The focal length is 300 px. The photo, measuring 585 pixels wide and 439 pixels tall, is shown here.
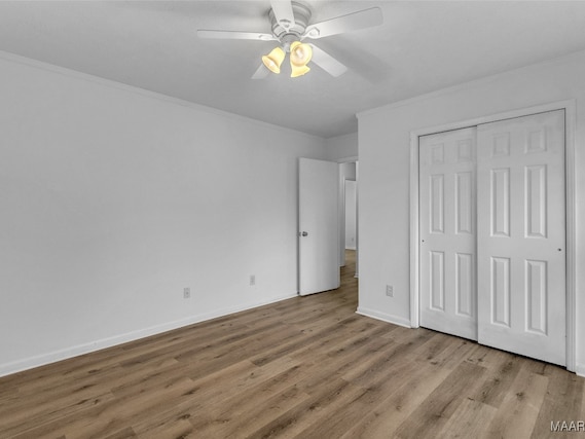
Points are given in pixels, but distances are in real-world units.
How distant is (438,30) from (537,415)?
8.19ft

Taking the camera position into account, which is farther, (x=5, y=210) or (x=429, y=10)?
(x=5, y=210)

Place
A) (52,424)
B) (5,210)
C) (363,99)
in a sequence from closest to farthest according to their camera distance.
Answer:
(52,424)
(5,210)
(363,99)

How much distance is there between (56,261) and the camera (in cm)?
249

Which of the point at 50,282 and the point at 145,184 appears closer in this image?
the point at 50,282

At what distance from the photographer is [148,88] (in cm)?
295

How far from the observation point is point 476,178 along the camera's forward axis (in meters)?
2.85

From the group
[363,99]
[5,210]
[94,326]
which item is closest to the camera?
[5,210]

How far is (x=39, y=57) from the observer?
2340 millimetres

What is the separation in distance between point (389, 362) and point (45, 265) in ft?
9.59

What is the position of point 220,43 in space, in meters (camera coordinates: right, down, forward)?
(-0.52, -1.26, 2.16)

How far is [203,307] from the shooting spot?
345 centimetres

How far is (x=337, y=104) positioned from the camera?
338 cm

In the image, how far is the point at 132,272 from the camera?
2.92 meters

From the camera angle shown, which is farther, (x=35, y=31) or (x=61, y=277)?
(x=61, y=277)

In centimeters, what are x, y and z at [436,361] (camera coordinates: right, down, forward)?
(119, 118, 253)

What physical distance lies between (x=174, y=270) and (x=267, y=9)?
2540mm

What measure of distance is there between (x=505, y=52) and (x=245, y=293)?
3482 millimetres

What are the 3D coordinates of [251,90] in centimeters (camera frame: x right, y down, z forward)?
(-41, -128, 301)

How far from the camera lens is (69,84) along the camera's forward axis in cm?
256

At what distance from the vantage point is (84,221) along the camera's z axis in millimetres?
2642

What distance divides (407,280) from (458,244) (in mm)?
639

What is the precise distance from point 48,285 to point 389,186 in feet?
11.0
